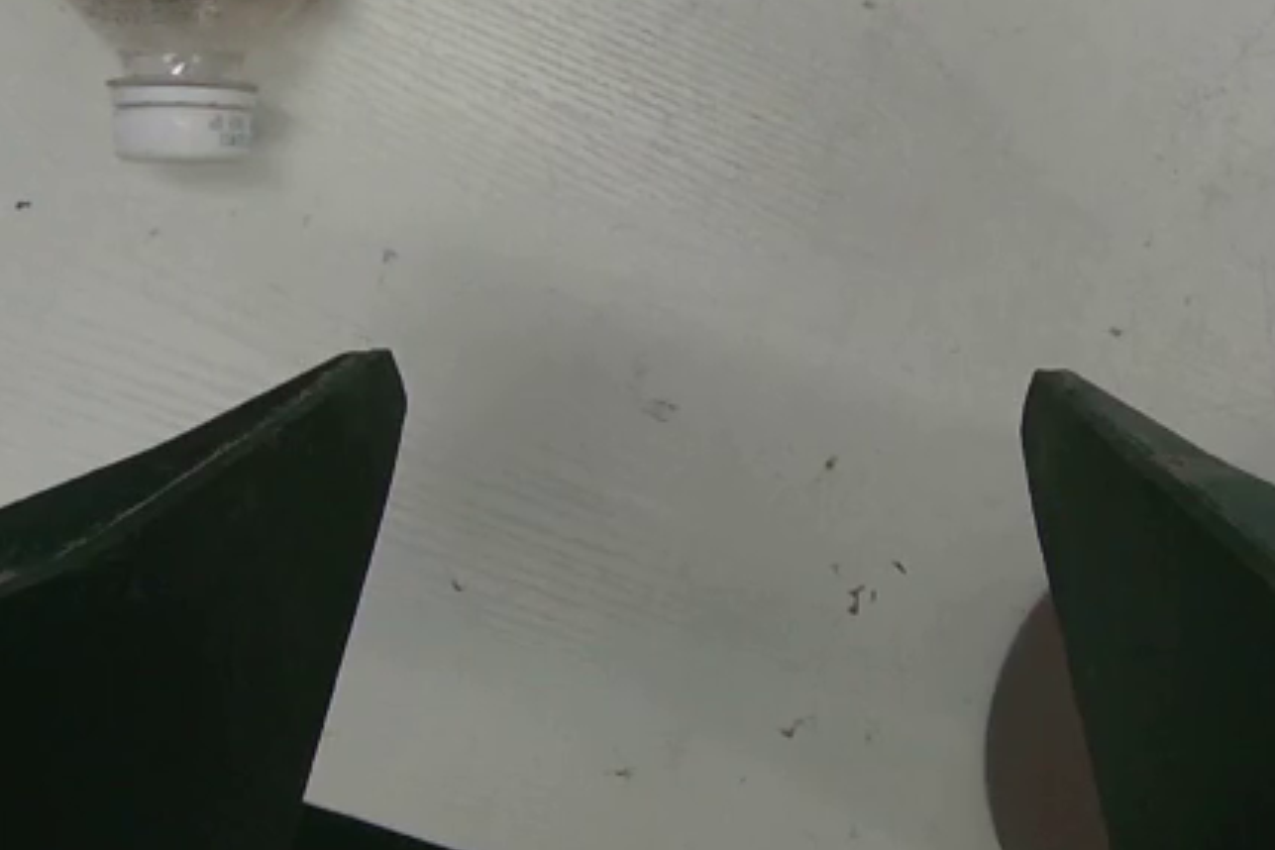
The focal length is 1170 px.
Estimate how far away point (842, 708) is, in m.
0.347
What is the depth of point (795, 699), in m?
0.344
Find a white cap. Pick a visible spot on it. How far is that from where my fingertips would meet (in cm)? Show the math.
Where the fingertips would meet: at (706, 389), depth ≈ 14.9 cm
White cap: at (185, 123), depth ≈ 25.9 cm
Ahead = object depth - fingertip depth = 25.9 - 14.9 = 11.0 cm
Right of the fingertips ≈ -12.0 cm
Down from the fingertips ≈ -4.6 cm
Total distance = √(ahead² + right² + down²) = √(11.0² + (-12.0)² + (-4.6)²) = 16.9 cm
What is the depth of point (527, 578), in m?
0.327
